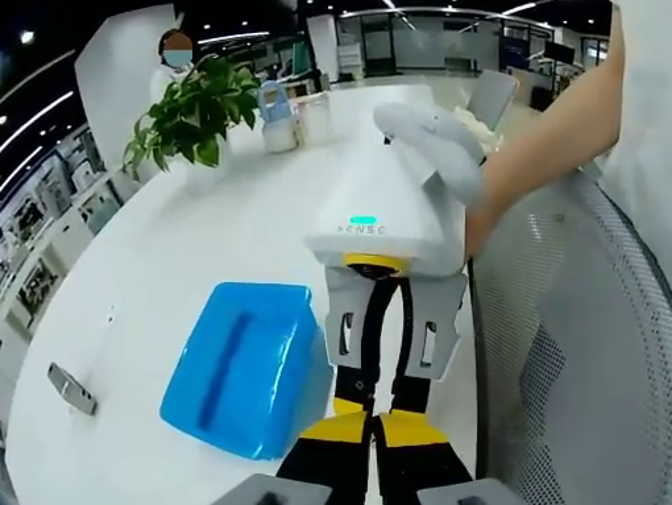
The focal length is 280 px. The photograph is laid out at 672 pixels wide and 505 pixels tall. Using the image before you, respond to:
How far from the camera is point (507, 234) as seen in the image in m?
0.28

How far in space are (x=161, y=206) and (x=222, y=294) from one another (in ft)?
1.90

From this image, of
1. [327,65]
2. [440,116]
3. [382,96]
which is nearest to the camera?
[440,116]

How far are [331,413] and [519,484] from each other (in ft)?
0.57

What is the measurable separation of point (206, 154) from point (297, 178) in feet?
0.79

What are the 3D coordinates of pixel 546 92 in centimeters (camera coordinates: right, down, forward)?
(293.9, -249.8, 273.0)

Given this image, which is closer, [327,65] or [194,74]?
[194,74]

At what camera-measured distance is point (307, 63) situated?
5.249 feet

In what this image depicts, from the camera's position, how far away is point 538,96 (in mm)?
2863

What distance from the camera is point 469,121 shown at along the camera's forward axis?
909mm

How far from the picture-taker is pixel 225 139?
0.61 meters

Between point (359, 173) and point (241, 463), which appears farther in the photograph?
point (241, 463)

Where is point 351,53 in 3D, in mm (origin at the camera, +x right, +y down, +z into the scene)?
(127, -3899, 4425)

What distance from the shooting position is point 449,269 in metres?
0.12

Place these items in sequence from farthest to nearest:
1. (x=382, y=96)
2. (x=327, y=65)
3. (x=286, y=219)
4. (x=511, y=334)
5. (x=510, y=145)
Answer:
(x=327, y=65) > (x=382, y=96) > (x=286, y=219) > (x=511, y=334) > (x=510, y=145)

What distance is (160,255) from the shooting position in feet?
1.60

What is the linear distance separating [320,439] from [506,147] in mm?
222

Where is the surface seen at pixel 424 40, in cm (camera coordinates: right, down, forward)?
(145.6, -407.4, 393.4)

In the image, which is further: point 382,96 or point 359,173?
point 382,96

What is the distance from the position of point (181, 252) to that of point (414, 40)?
5.60m

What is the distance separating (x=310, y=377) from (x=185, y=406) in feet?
0.44

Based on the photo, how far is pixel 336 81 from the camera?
15.632 ft

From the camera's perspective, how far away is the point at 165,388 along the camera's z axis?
266mm
